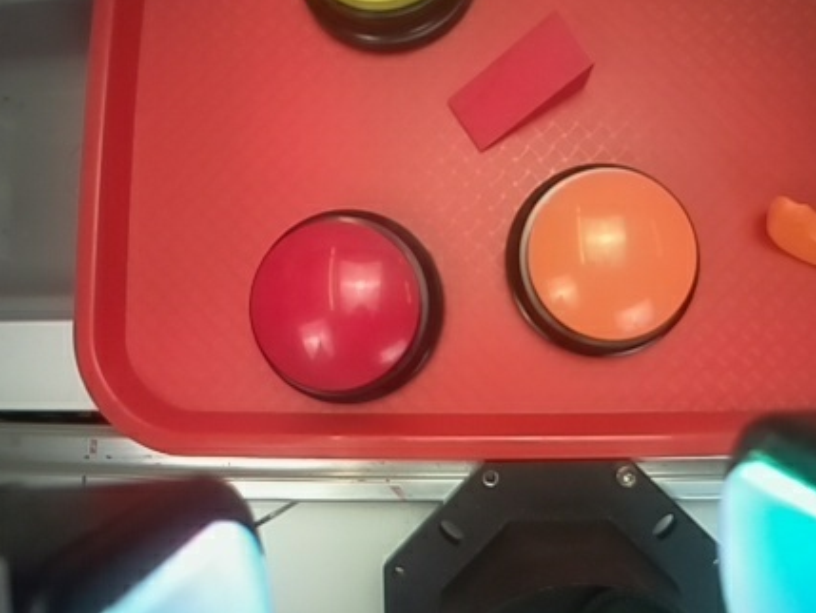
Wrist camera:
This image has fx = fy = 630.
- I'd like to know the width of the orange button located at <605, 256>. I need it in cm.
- 7 cm.
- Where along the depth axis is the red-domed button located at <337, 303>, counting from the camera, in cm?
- 26 cm.
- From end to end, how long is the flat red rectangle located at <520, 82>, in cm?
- 6 cm.
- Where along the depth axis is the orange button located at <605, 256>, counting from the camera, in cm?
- 26 cm.
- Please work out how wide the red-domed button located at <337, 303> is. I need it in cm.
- 7 cm.
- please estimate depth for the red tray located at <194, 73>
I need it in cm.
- 30 cm.
